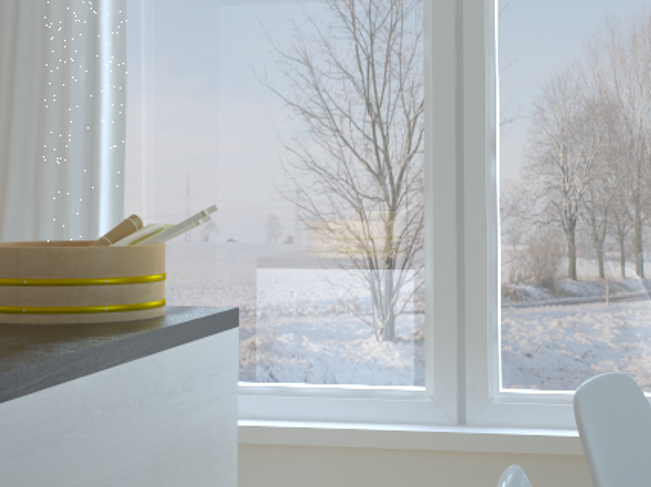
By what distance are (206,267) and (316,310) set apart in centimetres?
35

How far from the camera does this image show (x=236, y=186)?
4035 mm

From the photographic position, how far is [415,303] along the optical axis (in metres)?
3.93

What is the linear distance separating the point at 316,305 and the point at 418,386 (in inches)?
14.7

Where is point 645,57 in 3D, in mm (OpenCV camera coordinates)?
(901, -519, 3754)

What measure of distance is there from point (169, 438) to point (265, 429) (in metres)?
1.43

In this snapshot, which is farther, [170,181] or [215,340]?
[170,181]

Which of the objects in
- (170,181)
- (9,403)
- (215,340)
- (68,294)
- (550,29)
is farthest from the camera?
(170,181)

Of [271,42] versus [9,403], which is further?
[271,42]

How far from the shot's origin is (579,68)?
3.80m

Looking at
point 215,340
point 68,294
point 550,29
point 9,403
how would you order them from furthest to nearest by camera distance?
point 550,29 → point 215,340 → point 68,294 → point 9,403

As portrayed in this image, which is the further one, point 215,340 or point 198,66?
point 198,66

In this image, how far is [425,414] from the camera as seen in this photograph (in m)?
3.90

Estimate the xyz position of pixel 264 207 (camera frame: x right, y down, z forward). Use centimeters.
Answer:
(-18, -11, 402)

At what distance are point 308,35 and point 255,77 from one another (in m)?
0.20

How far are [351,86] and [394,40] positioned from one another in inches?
7.3

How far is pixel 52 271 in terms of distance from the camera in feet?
8.22

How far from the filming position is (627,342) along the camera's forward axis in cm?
380

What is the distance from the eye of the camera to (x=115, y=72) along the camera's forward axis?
13.1 ft

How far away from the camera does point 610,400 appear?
217 cm

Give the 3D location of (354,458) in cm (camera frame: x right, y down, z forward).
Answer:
(8, 59, 388)

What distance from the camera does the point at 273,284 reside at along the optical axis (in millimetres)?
4019

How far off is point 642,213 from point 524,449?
718 millimetres
